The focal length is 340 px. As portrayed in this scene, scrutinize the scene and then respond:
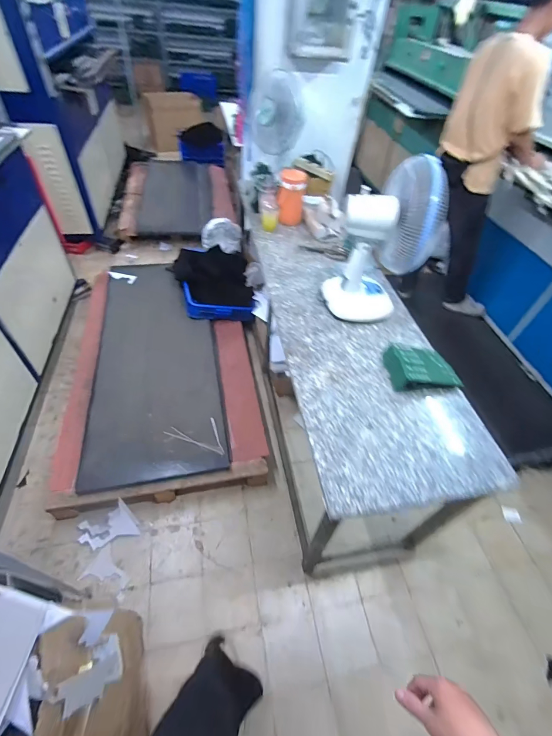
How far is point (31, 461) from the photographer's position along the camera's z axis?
5.346 ft

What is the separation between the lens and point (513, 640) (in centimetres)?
128.3

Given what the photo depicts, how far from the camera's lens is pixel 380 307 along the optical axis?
131.9cm

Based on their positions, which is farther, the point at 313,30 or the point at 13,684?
the point at 313,30

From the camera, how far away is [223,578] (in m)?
1.330

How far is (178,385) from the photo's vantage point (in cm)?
175.8

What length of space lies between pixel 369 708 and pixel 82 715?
0.937 meters

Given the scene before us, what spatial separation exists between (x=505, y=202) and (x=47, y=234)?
2489mm

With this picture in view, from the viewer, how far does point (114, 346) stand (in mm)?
1887

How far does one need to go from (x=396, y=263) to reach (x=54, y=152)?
2.365m

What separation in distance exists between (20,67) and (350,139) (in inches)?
72.29

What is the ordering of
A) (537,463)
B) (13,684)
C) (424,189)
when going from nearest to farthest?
(13,684), (424,189), (537,463)

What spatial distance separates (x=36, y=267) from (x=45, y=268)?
72 mm

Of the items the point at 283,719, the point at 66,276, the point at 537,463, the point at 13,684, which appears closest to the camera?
the point at 13,684

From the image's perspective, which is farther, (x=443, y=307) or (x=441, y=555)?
(x=443, y=307)

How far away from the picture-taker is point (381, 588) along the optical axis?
53.56 inches

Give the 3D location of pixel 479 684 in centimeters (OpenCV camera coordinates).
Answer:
(73.4, 114.1, 122.4)

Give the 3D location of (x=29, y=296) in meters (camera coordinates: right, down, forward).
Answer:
(-1.224, -0.357, 1.681)

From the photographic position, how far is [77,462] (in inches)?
56.64

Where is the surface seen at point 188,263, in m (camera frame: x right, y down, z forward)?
(-0.498, -0.592, 1.926)

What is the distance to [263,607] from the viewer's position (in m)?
1.295

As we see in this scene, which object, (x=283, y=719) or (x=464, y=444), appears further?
(x=283, y=719)

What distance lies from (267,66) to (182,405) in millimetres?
1758
